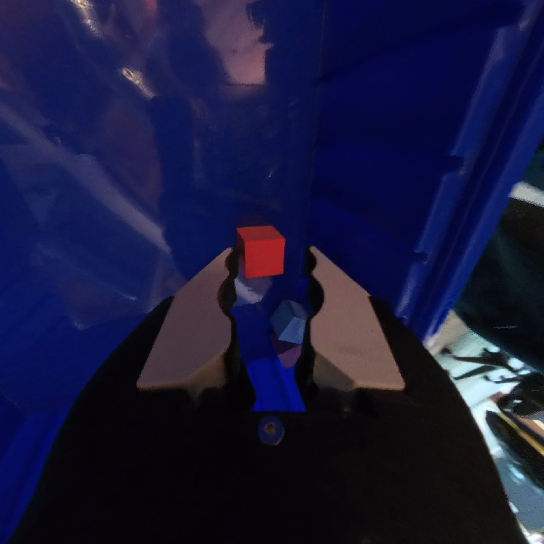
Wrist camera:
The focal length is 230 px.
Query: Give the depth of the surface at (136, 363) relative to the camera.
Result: Looks like 6.7 cm.
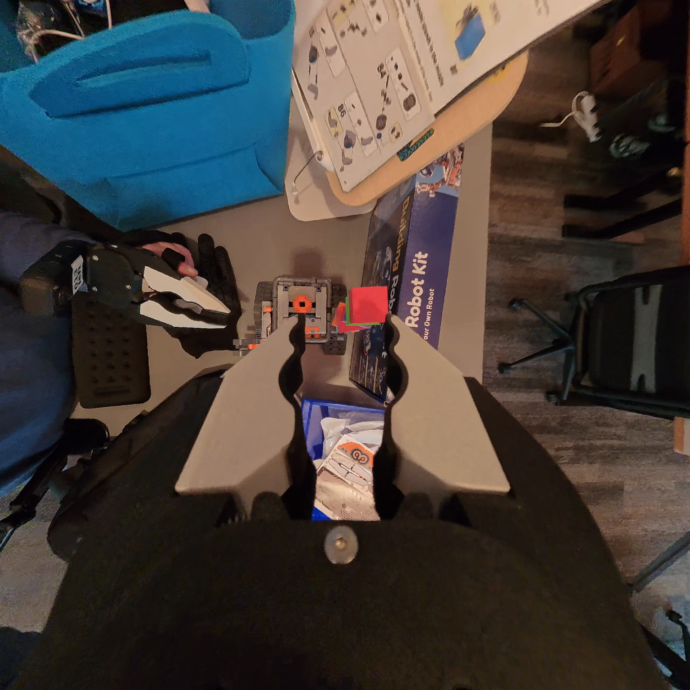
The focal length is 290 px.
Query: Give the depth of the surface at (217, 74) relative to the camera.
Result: Looks like 28.5 cm.
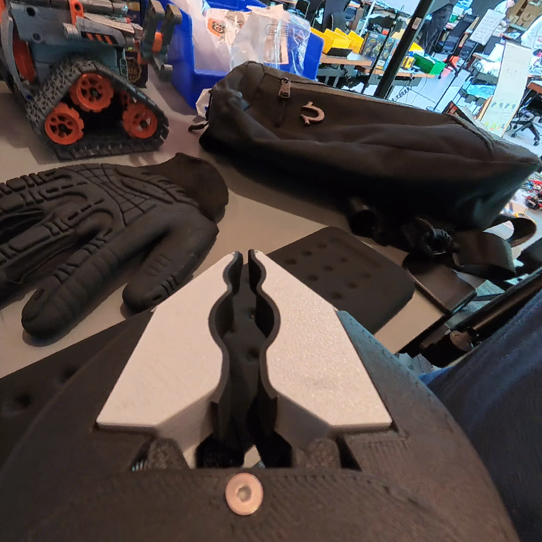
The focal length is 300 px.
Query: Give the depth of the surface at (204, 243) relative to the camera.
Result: Looks like 24.0 cm.
